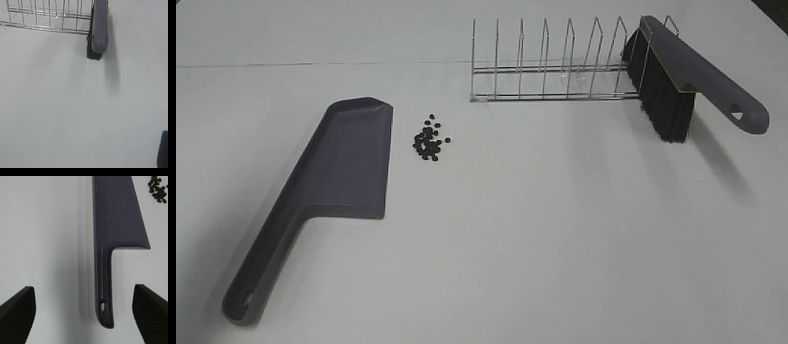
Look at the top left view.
For the fingers to line up with the brush seen at (98, 21), the hand should shift 0.050m to the right.
Looking through the camera, the brush seen at (98, 21) is about 0.449m away.
To face the brush seen at (98, 21) head-on, the arm should shift in its camera frame up.
